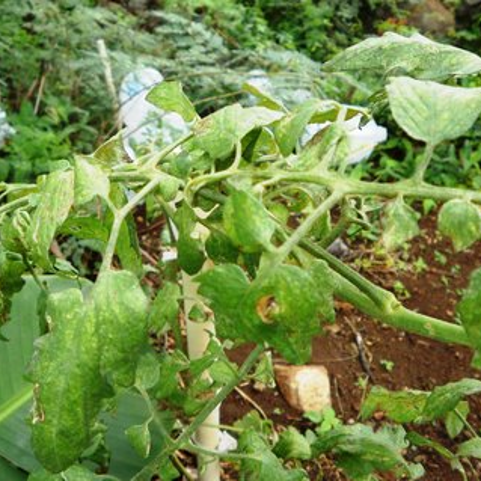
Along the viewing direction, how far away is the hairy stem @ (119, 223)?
55.9 centimetres
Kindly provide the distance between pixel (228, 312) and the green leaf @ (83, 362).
7.6 centimetres
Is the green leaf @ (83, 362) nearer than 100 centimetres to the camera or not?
Yep
